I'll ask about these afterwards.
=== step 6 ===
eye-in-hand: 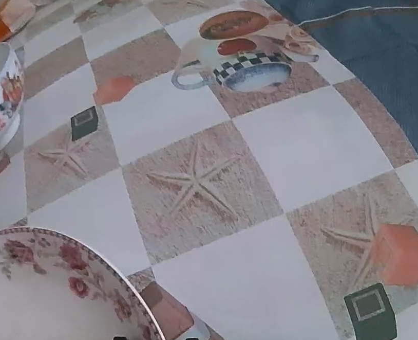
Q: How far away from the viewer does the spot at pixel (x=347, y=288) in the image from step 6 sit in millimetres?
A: It's roughly 118 millimeters from the lens.
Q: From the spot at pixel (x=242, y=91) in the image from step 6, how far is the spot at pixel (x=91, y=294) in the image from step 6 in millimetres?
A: Roughly 139 millimeters.
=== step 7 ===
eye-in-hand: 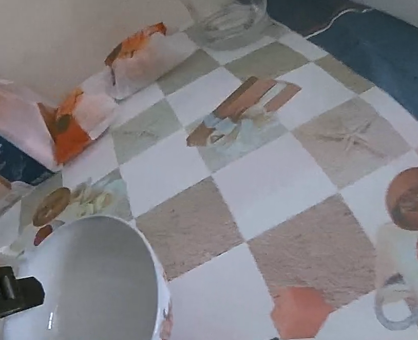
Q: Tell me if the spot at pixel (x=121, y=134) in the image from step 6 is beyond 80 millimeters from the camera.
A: yes
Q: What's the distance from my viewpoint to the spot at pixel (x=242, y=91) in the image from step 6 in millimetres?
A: I'd say 185 millimeters.
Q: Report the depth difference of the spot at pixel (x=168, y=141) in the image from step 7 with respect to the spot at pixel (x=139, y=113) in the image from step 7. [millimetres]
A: -45 millimeters, approximately.
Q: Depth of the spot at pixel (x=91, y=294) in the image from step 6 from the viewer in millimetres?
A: That's 121 millimeters.
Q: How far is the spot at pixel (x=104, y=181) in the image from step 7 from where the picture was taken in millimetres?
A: Approximately 269 millimeters.
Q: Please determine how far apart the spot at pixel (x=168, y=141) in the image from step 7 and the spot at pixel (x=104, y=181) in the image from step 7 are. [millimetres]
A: Somewhere around 66 millimeters.
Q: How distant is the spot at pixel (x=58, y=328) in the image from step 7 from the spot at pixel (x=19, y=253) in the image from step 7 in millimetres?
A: Just about 138 millimeters.
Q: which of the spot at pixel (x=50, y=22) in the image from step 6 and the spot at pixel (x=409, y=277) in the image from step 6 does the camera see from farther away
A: That's the spot at pixel (x=50, y=22) in the image from step 6.
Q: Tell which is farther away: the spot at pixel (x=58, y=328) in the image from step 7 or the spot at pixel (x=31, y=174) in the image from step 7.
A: The spot at pixel (x=31, y=174) in the image from step 7 is farther.
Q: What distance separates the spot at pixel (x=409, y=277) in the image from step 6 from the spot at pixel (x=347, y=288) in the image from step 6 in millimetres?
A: Straight line: 32 millimeters.
